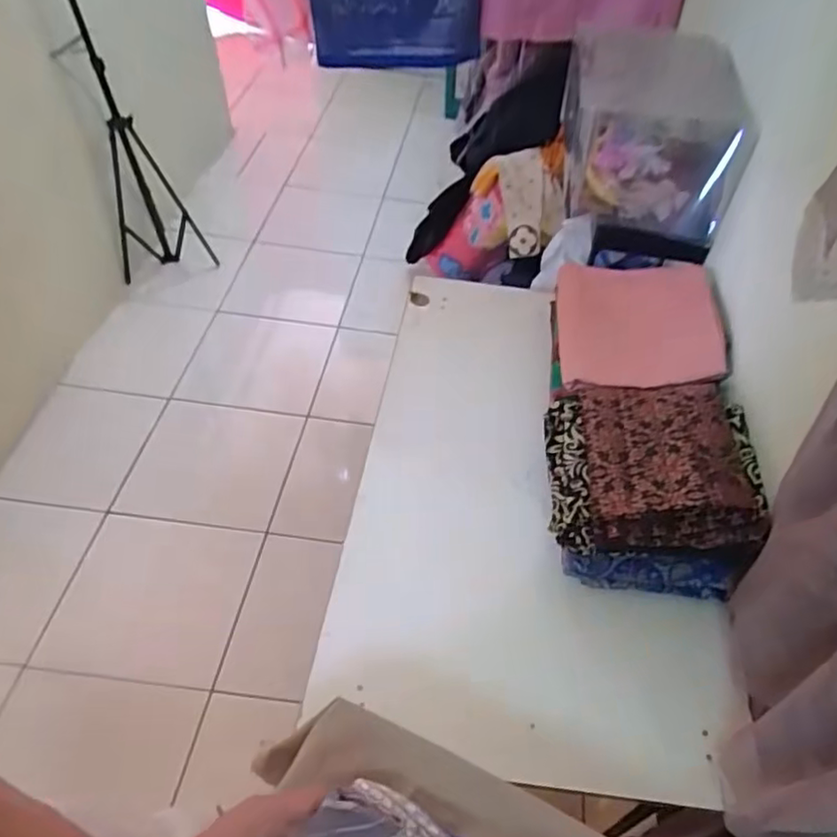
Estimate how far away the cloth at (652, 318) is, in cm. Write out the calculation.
Edges: (556, 325), (725, 325)
Real size ≈ 26.3 cm
Size in pixels = 725 − 556 = 169 px
Focal length ≈ 640 px
Distance from the camera = focal length × real size / size in pixels = 640 × 26.3 / 169 = 99.6 cm
